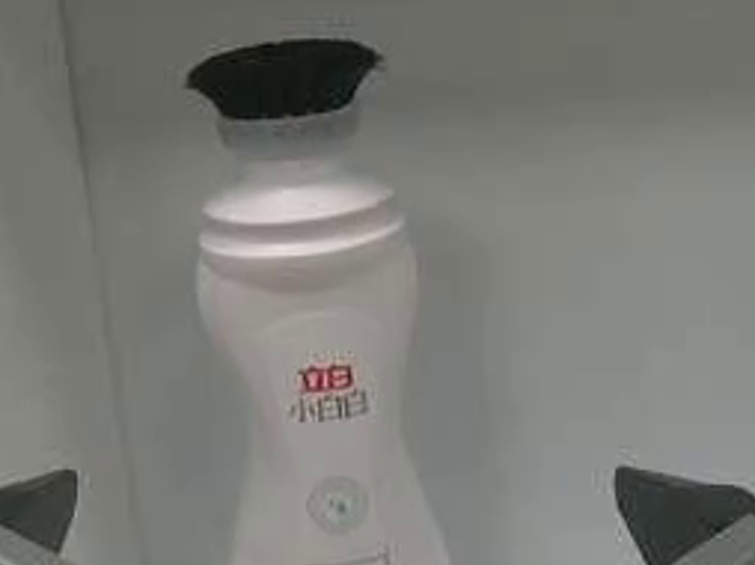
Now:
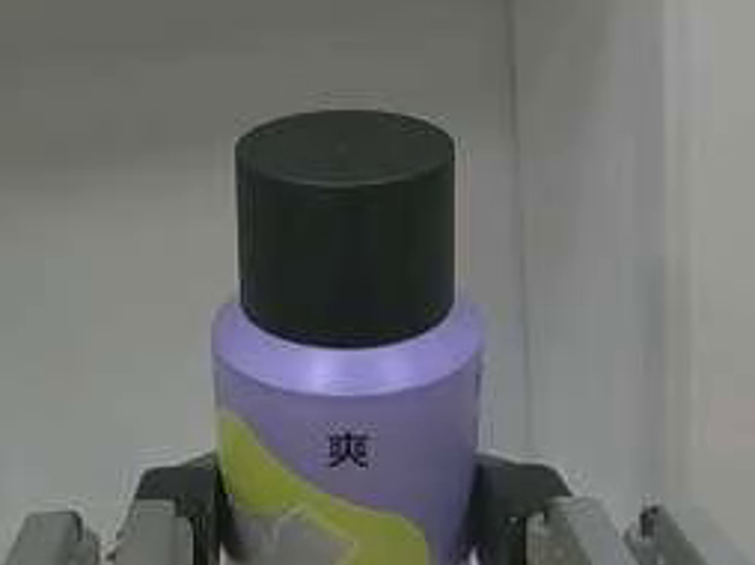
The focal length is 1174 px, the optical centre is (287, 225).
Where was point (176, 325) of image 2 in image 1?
out of view
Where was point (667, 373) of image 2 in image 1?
out of view
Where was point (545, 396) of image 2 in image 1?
out of view
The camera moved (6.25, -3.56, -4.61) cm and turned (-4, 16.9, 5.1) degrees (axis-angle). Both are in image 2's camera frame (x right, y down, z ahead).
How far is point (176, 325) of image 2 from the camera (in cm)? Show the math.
Same point in image 1: out of view, so can't triangulate
Depth by eye ≈ 34.0 cm
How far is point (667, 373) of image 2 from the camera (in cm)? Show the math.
Same point in image 1: out of view, so can't triangulate
Depth by eye ≈ 24.3 cm
